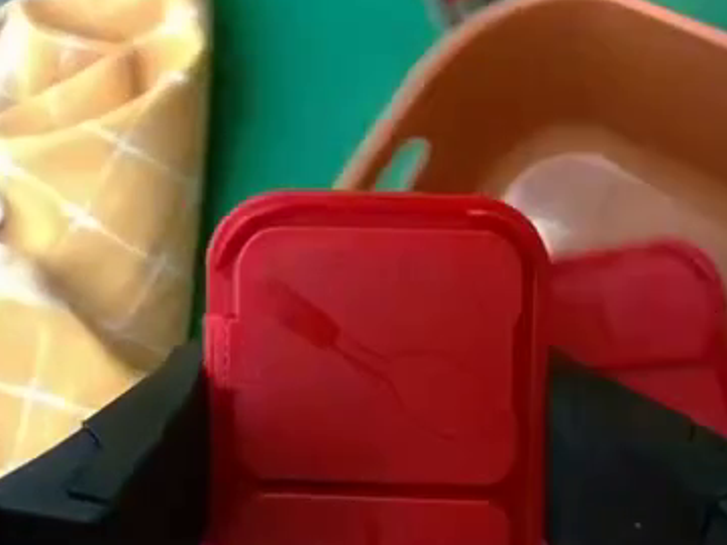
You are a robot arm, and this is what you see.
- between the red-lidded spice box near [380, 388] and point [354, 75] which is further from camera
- It's point [354, 75].
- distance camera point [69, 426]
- About 8.7 inches from the camera.
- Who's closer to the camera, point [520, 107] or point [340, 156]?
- Point [520, 107] is nearer the lens.
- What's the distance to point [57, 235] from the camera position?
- 8.9 inches or so.
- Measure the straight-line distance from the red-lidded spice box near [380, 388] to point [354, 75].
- ~7.4 inches
